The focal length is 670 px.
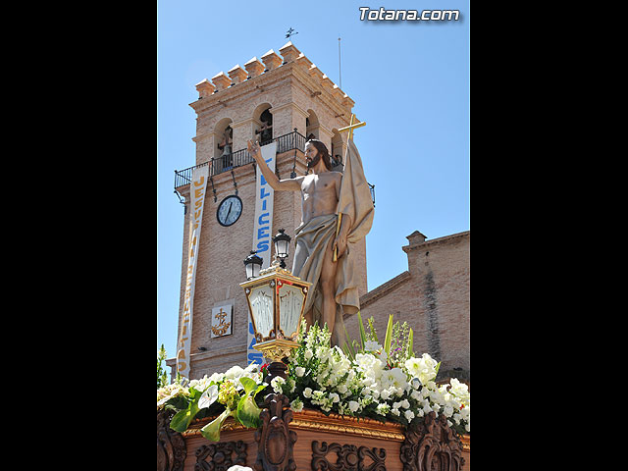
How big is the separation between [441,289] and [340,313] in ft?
49.9

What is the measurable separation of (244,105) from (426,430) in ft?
73.9

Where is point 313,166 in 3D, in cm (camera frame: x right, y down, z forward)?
(0, -61, 595)

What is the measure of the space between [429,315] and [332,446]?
57.0ft

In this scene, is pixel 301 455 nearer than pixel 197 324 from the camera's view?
Yes

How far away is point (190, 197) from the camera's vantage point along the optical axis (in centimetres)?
2525

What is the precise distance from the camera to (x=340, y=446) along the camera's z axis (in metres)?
3.19

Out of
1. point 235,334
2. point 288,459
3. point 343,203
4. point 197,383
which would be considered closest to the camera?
point 288,459

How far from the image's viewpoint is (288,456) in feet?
9.58

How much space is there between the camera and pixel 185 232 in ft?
84.9

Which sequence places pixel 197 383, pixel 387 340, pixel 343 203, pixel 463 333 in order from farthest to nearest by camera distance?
pixel 463 333
pixel 343 203
pixel 387 340
pixel 197 383

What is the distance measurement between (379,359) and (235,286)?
19.9 m

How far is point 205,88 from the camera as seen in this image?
87.6 ft

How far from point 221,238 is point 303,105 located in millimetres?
5664

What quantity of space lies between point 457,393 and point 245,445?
1751mm

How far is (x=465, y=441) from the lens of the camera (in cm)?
396

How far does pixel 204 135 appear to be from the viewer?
85.0 ft

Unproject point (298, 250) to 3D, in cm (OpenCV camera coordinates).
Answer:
(-12, 12, 548)

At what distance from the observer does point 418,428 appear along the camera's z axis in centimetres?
358

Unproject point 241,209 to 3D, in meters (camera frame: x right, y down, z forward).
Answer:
(-2.58, -0.93, 24.11)

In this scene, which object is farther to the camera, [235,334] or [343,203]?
[235,334]

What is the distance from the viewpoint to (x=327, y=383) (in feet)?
10.9

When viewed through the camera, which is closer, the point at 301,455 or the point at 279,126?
the point at 301,455
